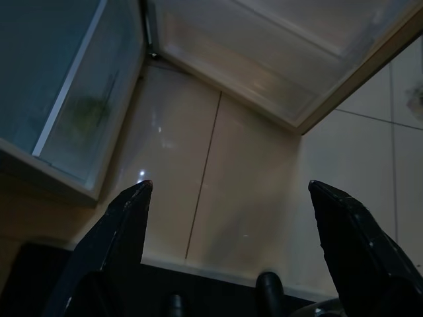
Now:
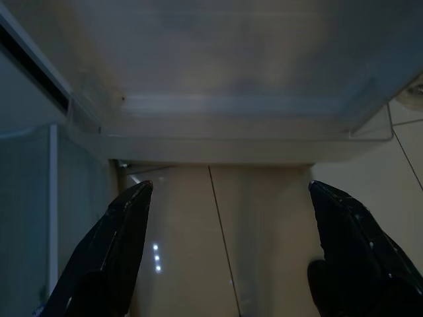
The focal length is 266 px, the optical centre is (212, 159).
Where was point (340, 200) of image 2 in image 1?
on the gripper
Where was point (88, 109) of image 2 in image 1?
out of view
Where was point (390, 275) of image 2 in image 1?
on the gripper
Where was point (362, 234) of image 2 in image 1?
on the gripper
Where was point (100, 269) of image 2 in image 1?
on the gripper
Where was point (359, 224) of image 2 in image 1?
on the gripper
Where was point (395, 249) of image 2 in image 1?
on the gripper
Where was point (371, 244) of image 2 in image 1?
on the gripper
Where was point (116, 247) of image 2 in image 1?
on the gripper
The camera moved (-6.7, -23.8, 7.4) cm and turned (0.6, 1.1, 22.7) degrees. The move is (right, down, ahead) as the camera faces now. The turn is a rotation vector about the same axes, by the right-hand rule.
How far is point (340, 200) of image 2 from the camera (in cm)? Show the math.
In image 1: it moves with the camera, so can't triangulate
Estimated depth: about 8.8 cm
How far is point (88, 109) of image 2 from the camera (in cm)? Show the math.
In image 1: out of view, so can't triangulate
Estimated depth: about 37.7 cm
